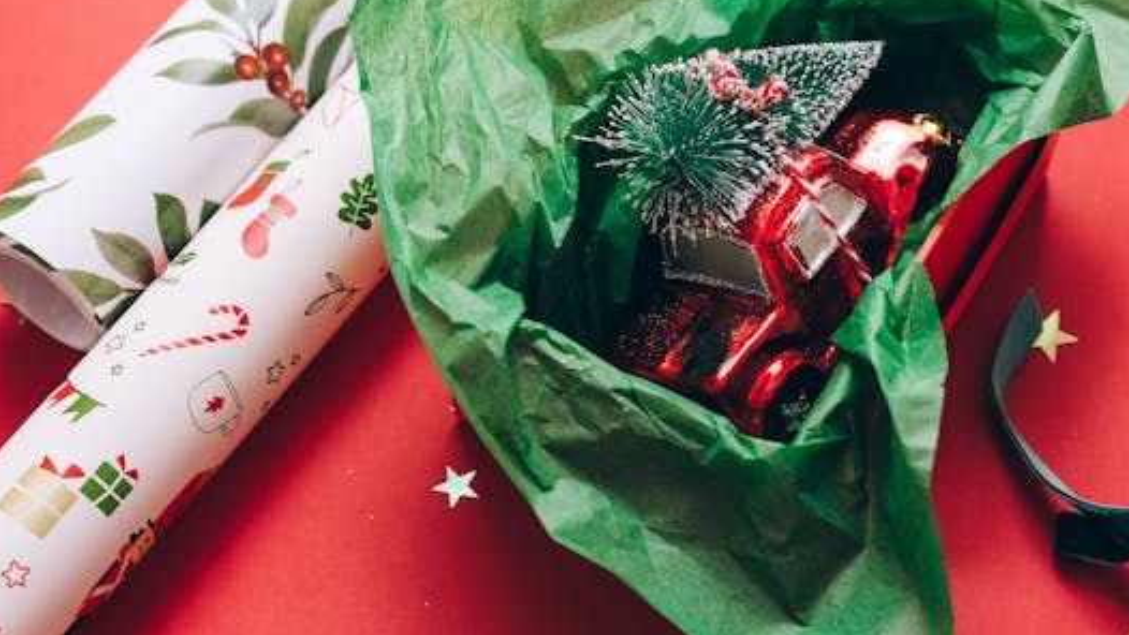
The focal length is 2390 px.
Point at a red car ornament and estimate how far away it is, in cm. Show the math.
Pixel: (786, 273)
Opposite edges: (675, 389), (932, 119)
Size in pixels = sqrt((932 - 675)**2 + (389 - 119)**2) = 373 px
Physical size ~ 9.2 cm
Distance from the camera = focal length * physical size / size in pixels = 2390 * 9.2 / 373 = 58.9 cm
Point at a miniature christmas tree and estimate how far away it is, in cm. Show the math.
Pixel: (724, 127)
Opposite edges: (623, 176), (881, 48)
Size in pixels = sqrt((881 - 623)**2 + (176 - 48)**2) = 288 px
Physical size ~ 7.0 cm
Distance from the camera = focal length * physical size / size in pixels = 2390 * 7.0 / 288 = 58.1 cm
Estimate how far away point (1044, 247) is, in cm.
67.3
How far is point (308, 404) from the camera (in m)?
0.672
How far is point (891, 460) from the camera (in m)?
0.559
